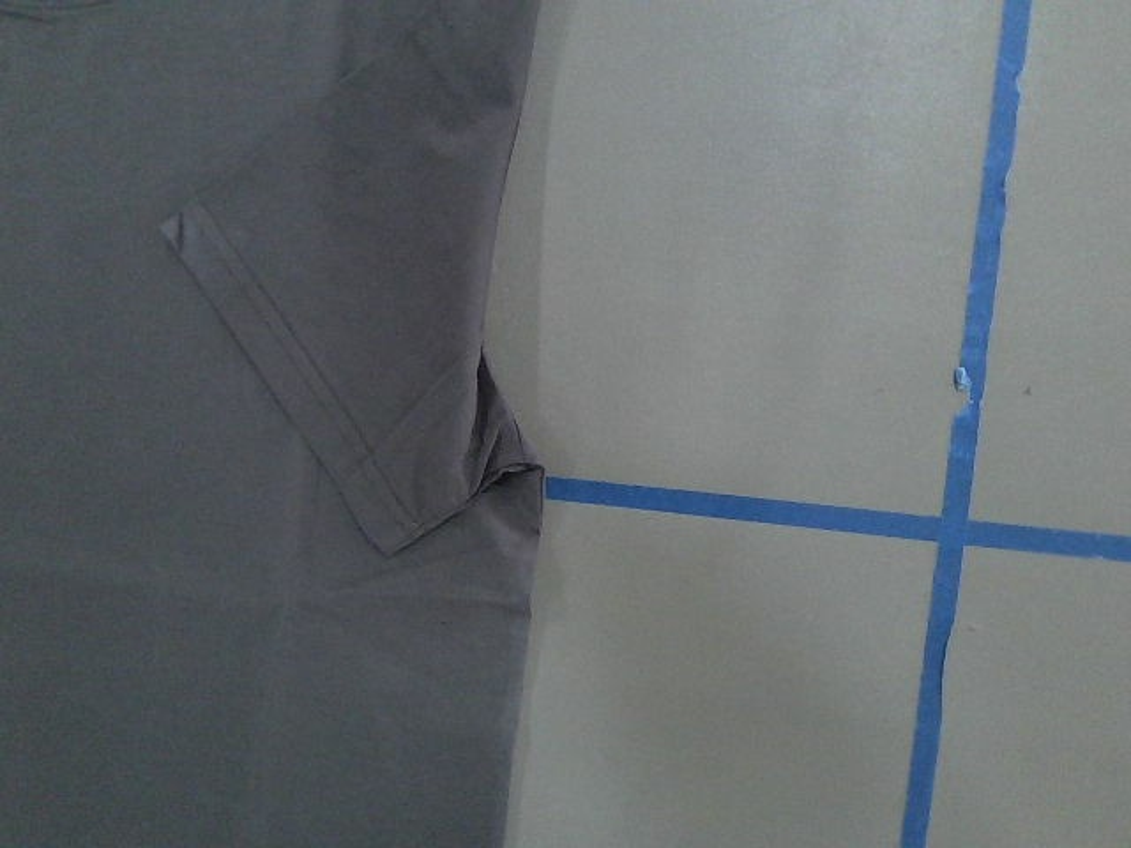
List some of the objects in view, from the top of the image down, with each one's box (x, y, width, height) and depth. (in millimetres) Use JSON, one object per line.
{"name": "gray t-shirt", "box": [0, 0, 543, 848], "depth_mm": 354}
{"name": "blue tape", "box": [901, 0, 131, 848], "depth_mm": 320}
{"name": "blue tape", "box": [546, 477, 394, 65], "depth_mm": 331}
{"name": "blue tape", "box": [967, 521, 164, 41], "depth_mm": 319}

